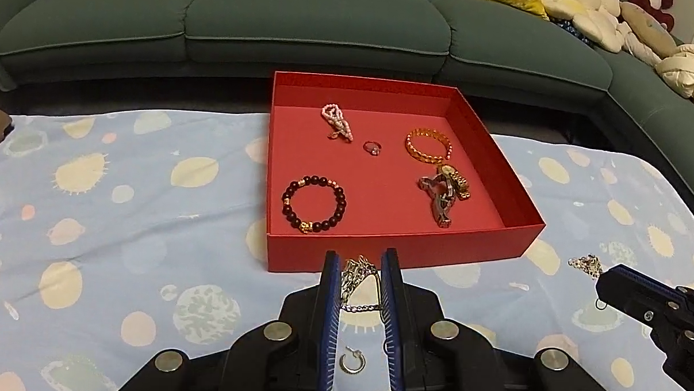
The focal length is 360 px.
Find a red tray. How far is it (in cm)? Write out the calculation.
Position in the image: (388, 212)
Opposite edges: (268, 171), (516, 175)
Span in the image = sqrt((516 - 268)^2 + (175 - 171)^2) = 248 px
Physical span: about 25.1 cm
Distance from the camera = focal length * physical span / span in the image = 360 * 25.1 / 248 = 36.4 cm
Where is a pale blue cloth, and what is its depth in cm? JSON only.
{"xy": [152, 240], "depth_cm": 25.9}
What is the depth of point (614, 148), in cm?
107.7
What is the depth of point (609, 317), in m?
0.277
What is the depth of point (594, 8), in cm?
129.1
